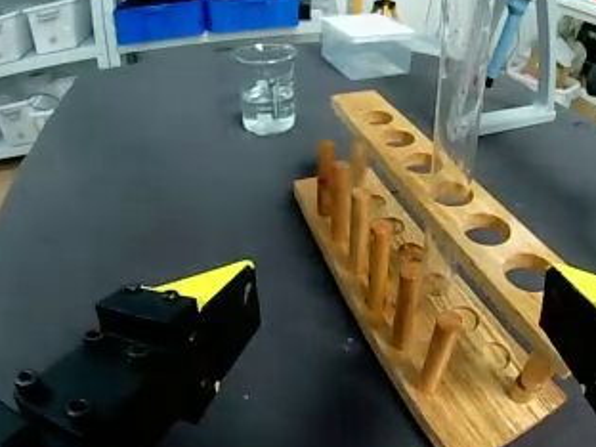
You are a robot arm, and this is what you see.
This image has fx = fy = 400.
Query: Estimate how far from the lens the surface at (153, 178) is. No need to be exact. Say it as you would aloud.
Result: Thirty-seven centimetres.
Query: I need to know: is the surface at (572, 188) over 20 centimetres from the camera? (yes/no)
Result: Yes.
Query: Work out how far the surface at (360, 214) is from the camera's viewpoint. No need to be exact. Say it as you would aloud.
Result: Twenty-two centimetres.
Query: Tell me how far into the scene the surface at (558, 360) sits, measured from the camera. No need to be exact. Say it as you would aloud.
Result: Twelve centimetres.
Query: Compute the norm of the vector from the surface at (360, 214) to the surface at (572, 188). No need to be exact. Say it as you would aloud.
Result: Twenty-four centimetres.
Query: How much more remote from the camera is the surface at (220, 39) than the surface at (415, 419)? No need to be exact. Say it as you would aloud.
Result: One hundred forty-five centimetres.
